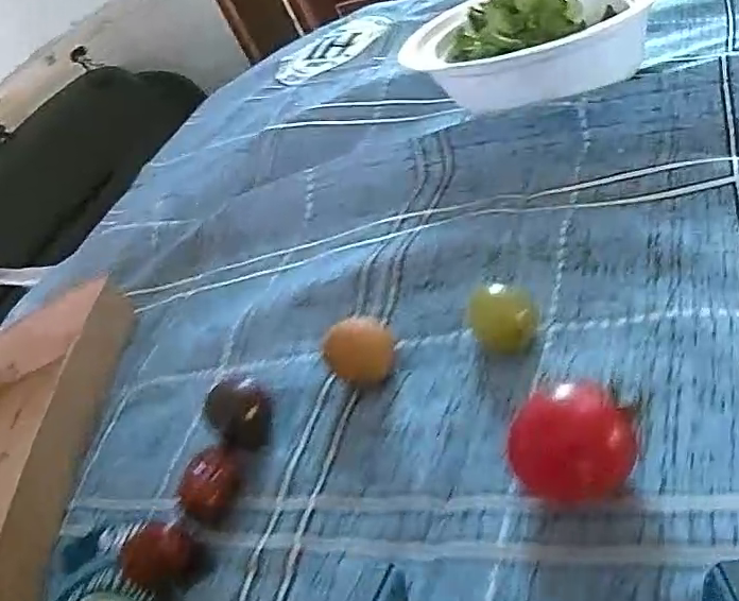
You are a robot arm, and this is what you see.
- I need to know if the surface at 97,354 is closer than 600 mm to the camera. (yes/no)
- yes
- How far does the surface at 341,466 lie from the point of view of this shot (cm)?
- Estimated at 20.8 cm.
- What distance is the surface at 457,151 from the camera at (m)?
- Roughly 0.324 m from the viewpoint.
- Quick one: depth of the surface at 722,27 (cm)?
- 33.9 cm, roughly.
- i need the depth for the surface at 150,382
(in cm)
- Around 31.7 cm.
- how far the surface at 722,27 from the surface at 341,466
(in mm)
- Looks like 341 mm.
